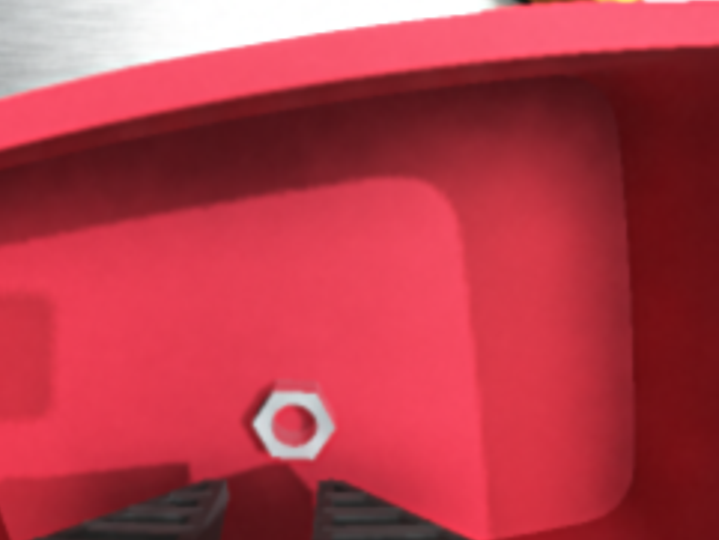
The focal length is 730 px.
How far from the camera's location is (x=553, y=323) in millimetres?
166

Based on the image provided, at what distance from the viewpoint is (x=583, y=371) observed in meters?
0.17

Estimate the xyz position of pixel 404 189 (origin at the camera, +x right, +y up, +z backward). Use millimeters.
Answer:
(10, 18, -159)

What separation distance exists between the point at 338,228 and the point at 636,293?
7.0 cm

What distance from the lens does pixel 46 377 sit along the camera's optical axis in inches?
6.46

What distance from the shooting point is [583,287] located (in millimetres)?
165

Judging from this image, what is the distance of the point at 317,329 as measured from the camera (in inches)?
6.47

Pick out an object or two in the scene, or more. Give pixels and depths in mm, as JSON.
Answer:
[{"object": "bin", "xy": [371, 252], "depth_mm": 161}, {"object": "nut", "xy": [284, 437], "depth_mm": 165}]

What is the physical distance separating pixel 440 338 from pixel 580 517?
0.209 feet

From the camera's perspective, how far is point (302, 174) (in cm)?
15.7

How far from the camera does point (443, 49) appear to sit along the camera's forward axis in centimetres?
7.4

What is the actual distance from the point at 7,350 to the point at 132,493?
1.87 inches

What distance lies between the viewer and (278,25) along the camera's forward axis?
154mm

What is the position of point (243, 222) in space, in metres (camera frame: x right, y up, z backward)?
(-0.025, 0.011, -0.159)
